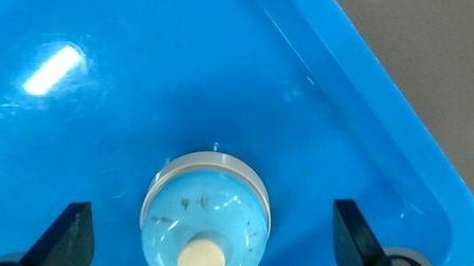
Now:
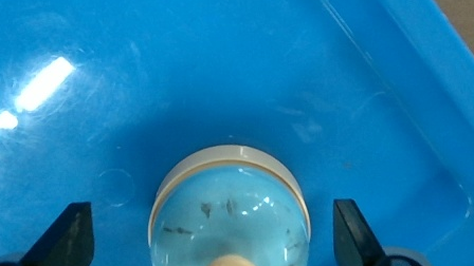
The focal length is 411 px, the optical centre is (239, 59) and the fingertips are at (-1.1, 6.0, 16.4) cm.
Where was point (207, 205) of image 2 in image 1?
[185, 200]
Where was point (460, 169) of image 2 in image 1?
[394, 176]
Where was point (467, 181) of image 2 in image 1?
[400, 186]
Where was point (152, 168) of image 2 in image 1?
[145, 168]
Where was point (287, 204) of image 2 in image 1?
[249, 201]
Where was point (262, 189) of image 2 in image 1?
[230, 189]
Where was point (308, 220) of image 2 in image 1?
[269, 214]
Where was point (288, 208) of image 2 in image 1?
[250, 205]
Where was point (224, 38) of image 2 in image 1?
[204, 63]
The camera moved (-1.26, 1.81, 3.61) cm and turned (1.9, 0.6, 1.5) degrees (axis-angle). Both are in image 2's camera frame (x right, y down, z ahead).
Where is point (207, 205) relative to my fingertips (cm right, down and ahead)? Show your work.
In image 1: (185, 200)
Lens distortion: small
Corrected for the turn = (185, 200) rotated by (-1.9, -0.6, -1.5) degrees = (184, 217)
Shift in x = 184 - 207 = -23 px
Pixels from centre = 184 - 239 = -55 px
Depth = (focal length * move right - pixels from centre * move ahead) / shift = (411 * (-1.26) - (-55) * 3.61) / (-23) = (-517.86 - (-198.55)) / (-23) = -319.31 / (-23) = 13.9 cm
Right of the camera = (x - centre x) * depth / focal length = (207 - 239) * 13.9 / 411 = -1.1 cm
Down from the camera = (y - centre y) * depth / focal length = (205 - 59) * 13.9 / 411 = 4.9 cm
Offset = (right, down, depth) - fingertips = (-1.1, 4.9, 13.9) - (-1.1, 6.0, 16.4) = (0.0, -1.1, -2.5) cm
Between the fingers? maybe
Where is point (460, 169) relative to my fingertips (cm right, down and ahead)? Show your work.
In image 1: (394, 176)
Lens distortion: small
Corrected for the turn = (394, 176) rotated by (-1.9, -0.6, -1.5) degrees = (394, 186)
Shift in x = 394 - 460 = -66 px
Pixels from centre = 394 - 239 = 155 px
Depth = (focal length * move right - pixels from centre * move ahead) / shift = (411 * (-1.26) - 155 * 3.61) / (-66) = (-517.86 - 559.55) / (-66) = -1077.41 / (-66) = 16.3 cm
Right of the camera = (x - centre x) * depth / focal length = (460 - 239) * 16.3 / 411 = 8.8 cm
Down from the camera = (y - centre y) * depth / focal length = (169 - 59) * 16.3 / 411 = 4.4 cm
Offset = (right, down, depth) - fingertips = (8.8, 4.4, 16.3) - (-1.1, 6.0, 16.4) = (9.9, -1.6, -0.1) cm
Between the fingers? no
